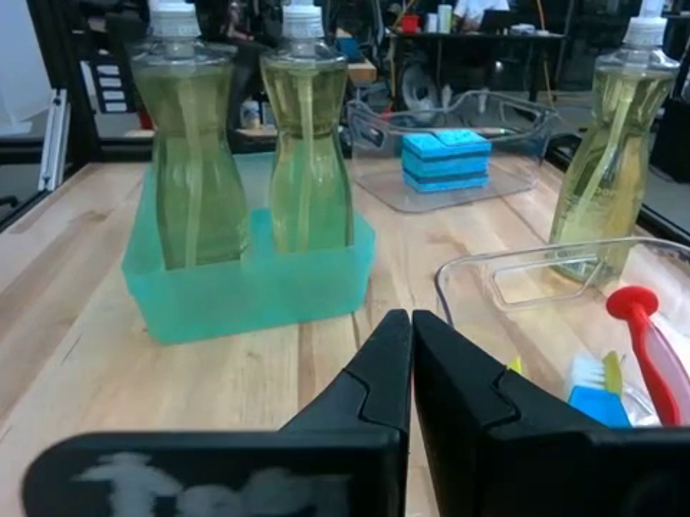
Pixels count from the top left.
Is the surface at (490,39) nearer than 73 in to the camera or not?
No.

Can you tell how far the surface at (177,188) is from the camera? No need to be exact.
14 in.

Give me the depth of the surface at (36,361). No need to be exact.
14 in.

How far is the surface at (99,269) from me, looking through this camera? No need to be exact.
18 in.

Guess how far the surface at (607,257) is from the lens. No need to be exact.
16 in.

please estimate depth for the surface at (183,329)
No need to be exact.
14 in.

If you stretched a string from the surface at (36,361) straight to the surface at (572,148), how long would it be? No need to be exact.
30 in.

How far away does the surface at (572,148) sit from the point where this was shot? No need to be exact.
29 in.

